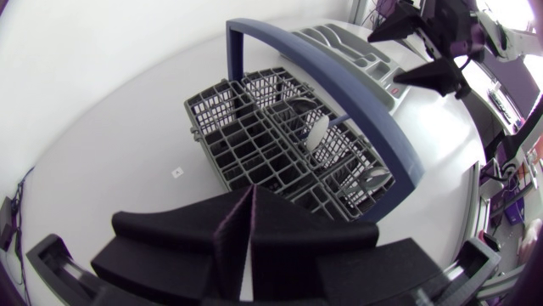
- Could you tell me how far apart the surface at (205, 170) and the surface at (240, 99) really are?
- It's about 14.1 cm.
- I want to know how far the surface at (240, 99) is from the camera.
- Close to 21.9 cm.
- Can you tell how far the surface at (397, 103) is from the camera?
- 35.7 cm.
